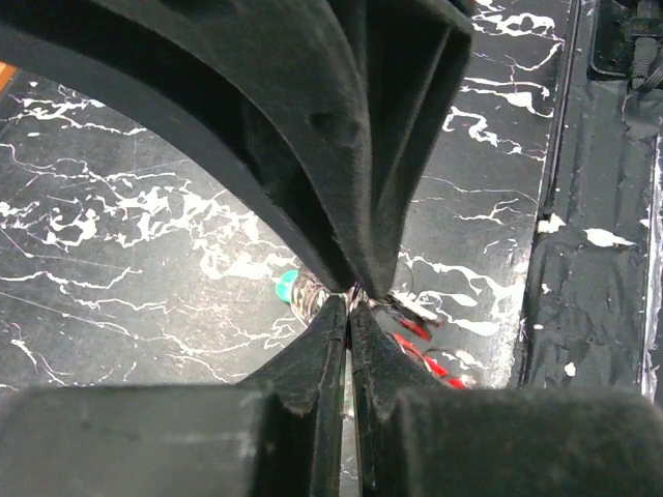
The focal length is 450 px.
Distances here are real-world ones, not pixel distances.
Please give distance of the spot at (343, 139) from the spot at (232, 99). A rough figure will do.

2 centimetres

Please give distance of the spot at (159, 350) from the spot at (527, 194). A rough figure will do.

27 centimetres

Please give distance of the spot at (608, 87) from the spot at (156, 192). A rough figure will do.

35 centimetres

The spot at (159, 350) further away than the spot at (343, 139)? Answer yes or no.

yes

